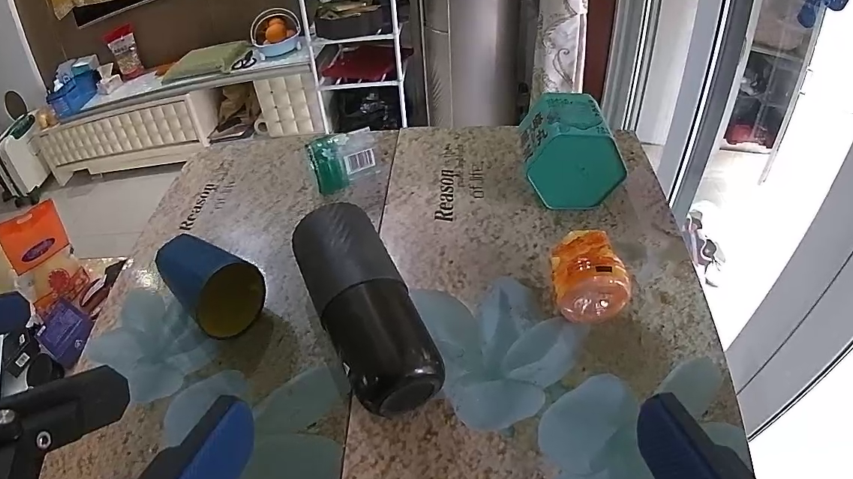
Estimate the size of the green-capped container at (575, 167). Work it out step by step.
Actual size: about 13.4 cm
Edge pixels: (541, 96), (593, 207)
Size in pixels = sqrt((593 - 541)^2 + (207 - 96)^2) = 123 px
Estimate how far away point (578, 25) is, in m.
1.260
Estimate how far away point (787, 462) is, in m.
0.659
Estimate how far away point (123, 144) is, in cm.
180.6
